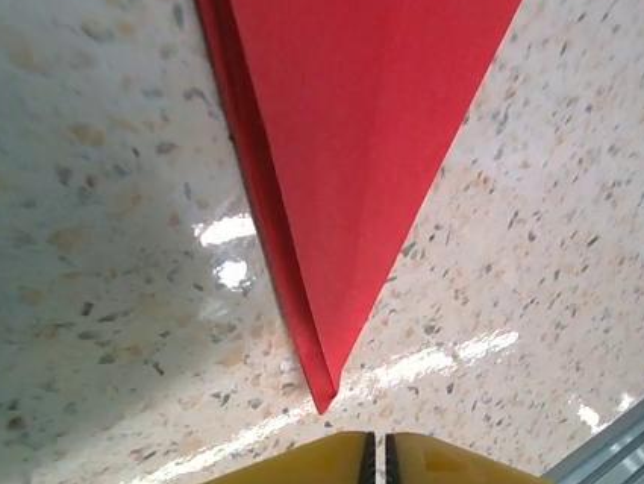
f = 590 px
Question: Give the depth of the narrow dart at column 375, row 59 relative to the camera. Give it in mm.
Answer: 102mm, roughly.

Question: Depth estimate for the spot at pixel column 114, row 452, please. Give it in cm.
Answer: It's 10.4cm away.

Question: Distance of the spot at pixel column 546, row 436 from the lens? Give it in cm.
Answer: Roughly 20.6cm.

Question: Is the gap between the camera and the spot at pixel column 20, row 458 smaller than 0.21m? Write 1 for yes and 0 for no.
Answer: 1

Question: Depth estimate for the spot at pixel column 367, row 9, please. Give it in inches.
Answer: Roughly 3.8in.

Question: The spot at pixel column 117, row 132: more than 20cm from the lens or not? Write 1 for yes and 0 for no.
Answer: 0

